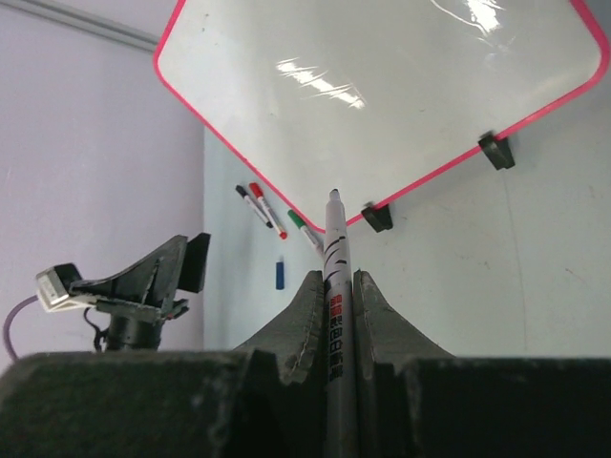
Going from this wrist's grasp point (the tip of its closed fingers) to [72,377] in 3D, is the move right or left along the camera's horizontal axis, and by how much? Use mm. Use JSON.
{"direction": "left", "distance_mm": 32}

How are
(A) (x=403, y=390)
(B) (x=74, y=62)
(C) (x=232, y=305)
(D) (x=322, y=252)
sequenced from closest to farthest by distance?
(A) (x=403, y=390) → (D) (x=322, y=252) → (C) (x=232, y=305) → (B) (x=74, y=62)

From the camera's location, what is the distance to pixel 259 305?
0.69m

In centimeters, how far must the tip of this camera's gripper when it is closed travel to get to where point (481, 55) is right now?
24.0

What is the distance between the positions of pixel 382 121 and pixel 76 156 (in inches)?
27.37

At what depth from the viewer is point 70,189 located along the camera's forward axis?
82.4 cm

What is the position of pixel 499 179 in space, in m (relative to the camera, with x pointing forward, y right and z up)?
(0.353, 0.174, 0.044)

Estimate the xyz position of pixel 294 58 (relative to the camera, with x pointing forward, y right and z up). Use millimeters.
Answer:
(371, -9, 153)

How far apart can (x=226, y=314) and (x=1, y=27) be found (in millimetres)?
666

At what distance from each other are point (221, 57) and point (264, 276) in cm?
36.5

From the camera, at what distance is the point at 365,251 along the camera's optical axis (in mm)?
489

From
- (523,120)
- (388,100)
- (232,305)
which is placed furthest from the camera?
(232,305)

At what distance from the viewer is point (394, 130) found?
0.37 metres

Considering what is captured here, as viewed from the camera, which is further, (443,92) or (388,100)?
(388,100)

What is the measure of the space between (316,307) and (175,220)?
880 mm

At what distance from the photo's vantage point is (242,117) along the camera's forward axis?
44.8cm

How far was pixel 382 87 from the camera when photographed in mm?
350

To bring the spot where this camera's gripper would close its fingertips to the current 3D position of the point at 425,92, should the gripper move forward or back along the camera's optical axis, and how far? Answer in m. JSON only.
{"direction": "forward", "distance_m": 0.187}

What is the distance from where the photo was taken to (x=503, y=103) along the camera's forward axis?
31.1cm

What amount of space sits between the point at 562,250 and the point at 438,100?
15.7cm

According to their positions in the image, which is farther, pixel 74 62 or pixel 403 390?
pixel 74 62

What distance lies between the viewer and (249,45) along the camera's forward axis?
1.254 ft

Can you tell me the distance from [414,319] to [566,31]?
0.29m

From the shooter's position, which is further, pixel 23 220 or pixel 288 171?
pixel 23 220

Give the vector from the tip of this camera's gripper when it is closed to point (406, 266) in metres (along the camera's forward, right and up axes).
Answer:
(0.288, 0.096, -0.023)

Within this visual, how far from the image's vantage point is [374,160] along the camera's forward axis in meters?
0.41

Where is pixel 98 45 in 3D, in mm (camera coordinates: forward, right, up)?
(887, -426, 381)
